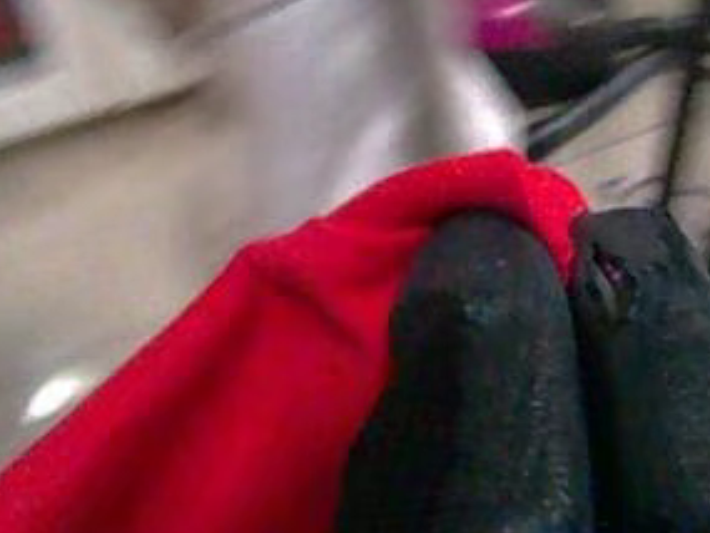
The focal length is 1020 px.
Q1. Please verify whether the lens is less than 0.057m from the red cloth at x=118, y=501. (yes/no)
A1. No

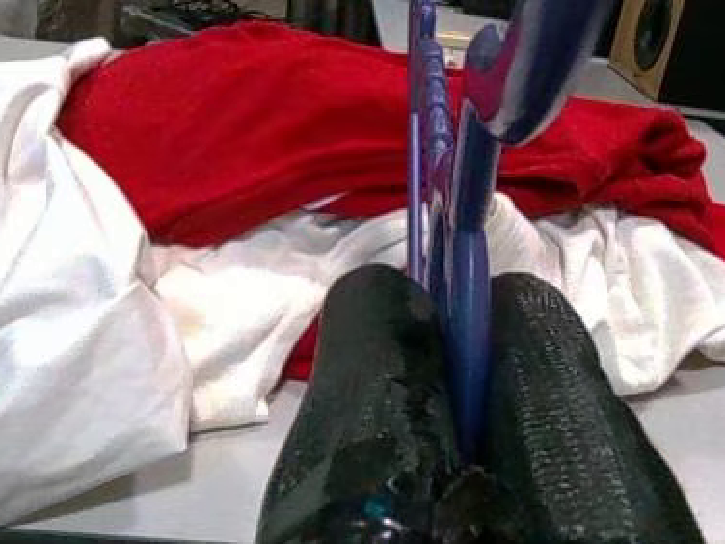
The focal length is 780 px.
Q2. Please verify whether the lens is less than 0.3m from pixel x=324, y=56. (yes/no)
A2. No

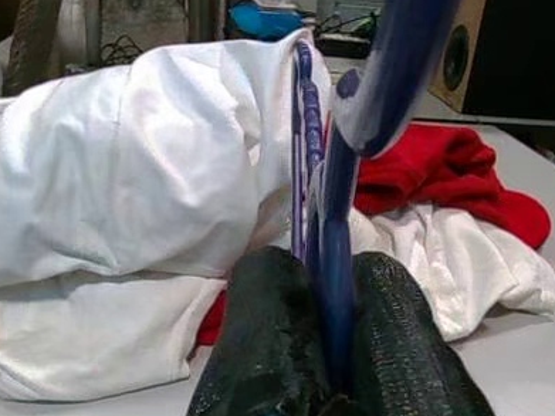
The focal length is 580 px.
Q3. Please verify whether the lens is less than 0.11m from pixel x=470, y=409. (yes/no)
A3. Yes

